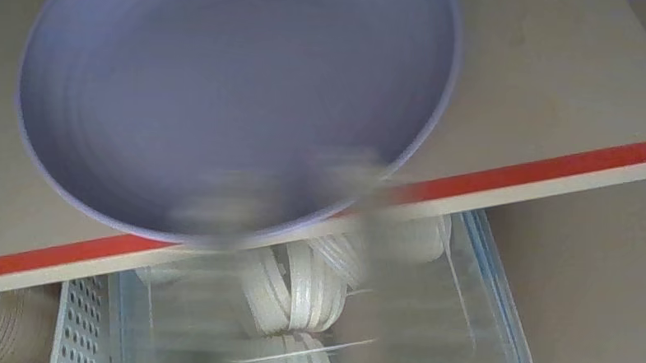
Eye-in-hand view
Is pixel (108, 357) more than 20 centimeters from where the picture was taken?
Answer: yes
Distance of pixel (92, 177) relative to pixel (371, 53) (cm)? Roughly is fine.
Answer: It's about 14 centimeters.
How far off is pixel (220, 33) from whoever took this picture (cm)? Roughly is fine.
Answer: Somewhere near 28 centimeters.
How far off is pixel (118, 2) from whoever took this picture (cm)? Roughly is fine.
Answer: About 28 centimeters.
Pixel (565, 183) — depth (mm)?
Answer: Pixel (565, 183) sits about 232 millimeters away.
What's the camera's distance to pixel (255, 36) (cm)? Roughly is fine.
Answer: That's 28 centimeters.
